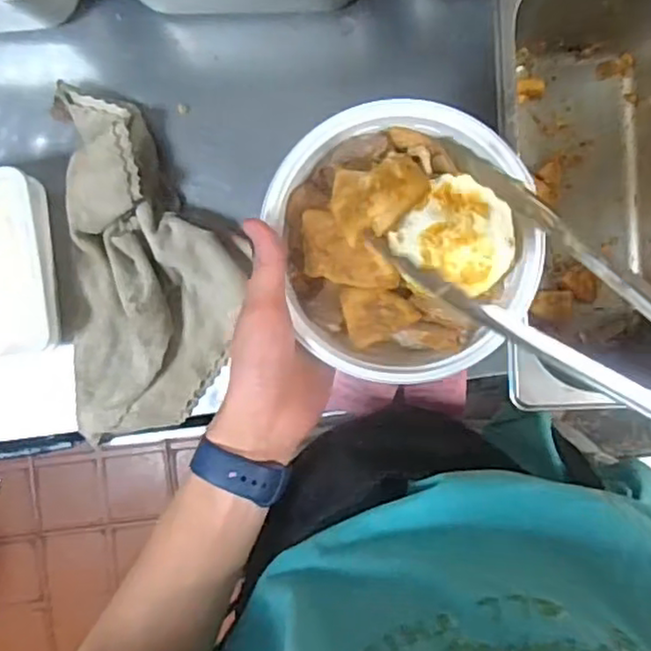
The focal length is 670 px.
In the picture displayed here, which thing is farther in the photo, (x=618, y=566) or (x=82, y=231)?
(x=82, y=231)

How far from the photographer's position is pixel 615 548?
1.183 ft

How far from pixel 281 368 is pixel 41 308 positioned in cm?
30.4

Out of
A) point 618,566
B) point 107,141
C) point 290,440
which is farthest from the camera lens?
point 107,141

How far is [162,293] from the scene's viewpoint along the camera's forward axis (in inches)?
24.52

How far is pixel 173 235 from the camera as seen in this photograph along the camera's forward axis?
0.602m

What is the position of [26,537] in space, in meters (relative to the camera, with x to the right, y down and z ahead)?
(-0.642, 0.450, 1.500)

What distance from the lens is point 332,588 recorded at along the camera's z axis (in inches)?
14.72

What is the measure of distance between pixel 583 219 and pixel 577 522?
0.313m

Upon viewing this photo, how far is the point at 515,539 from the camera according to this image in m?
0.373

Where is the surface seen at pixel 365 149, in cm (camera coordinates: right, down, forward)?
(2.6, -11.4, 42.3)

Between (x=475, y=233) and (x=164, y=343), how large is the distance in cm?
33.1

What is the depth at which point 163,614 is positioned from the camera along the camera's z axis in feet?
1.275

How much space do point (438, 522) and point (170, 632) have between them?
16.2cm

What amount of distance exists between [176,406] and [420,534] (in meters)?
0.319

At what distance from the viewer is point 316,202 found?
1.367 feet

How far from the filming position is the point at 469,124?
0.405 metres

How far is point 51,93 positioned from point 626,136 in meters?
0.537

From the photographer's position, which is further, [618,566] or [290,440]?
[290,440]

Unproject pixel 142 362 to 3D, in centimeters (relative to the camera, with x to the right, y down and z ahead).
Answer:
(-16.7, 3.1, 62.0)

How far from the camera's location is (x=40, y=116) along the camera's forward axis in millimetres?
635

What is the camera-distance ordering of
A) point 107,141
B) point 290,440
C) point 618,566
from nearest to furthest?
point 618,566, point 290,440, point 107,141
